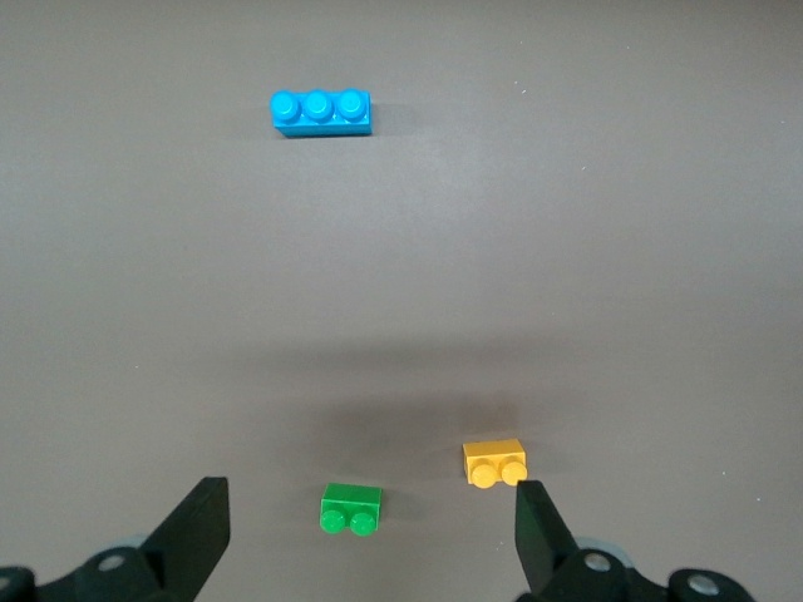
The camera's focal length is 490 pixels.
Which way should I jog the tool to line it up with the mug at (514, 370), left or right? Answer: can't see any mug
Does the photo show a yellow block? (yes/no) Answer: yes
